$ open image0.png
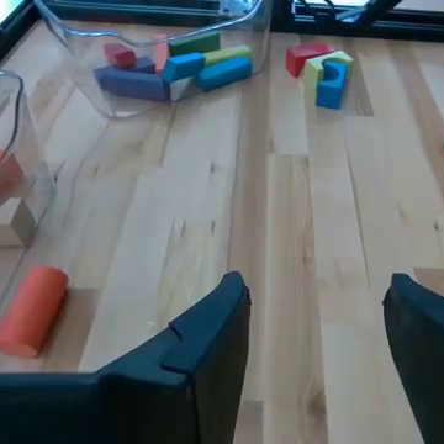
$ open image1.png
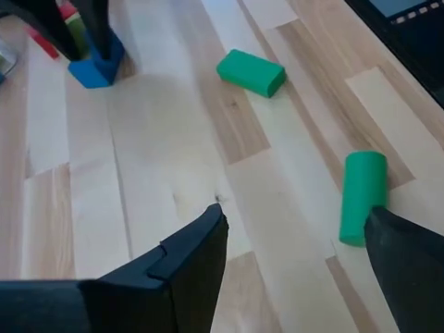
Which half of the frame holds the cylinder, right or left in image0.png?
left
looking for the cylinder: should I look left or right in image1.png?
right
